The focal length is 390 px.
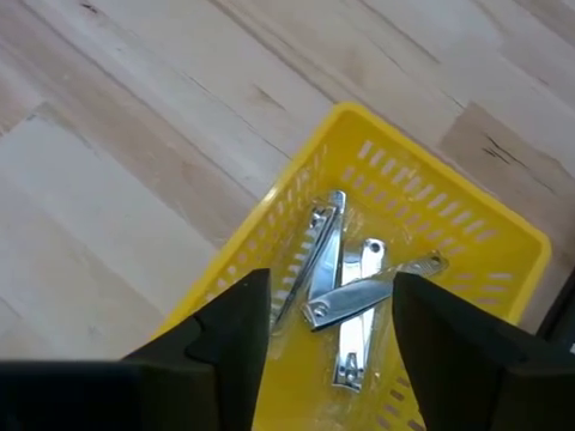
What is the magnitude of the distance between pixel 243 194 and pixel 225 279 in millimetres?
69

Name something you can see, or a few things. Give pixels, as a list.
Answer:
- yellow tray (272, 228)

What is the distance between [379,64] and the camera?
24.7 centimetres

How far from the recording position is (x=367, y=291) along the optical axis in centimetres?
19.5

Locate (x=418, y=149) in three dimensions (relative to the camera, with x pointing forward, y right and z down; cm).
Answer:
(16.8, 5.7, -2.9)

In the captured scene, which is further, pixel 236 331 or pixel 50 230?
pixel 50 230

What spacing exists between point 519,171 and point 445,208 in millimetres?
93

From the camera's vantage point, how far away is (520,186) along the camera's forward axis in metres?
0.235

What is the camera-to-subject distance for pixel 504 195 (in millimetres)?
232

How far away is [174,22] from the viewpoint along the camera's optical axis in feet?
0.787

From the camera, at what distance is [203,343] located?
64mm

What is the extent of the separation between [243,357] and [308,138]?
0.563 feet

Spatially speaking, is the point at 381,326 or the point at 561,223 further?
the point at 561,223

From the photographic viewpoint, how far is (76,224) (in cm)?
20.5

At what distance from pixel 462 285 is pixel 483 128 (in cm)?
10.7

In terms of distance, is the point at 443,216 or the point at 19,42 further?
the point at 19,42

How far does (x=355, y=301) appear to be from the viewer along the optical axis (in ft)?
0.635

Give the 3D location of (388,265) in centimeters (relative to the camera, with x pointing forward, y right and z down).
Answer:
(20.7, 5.4, 2.7)
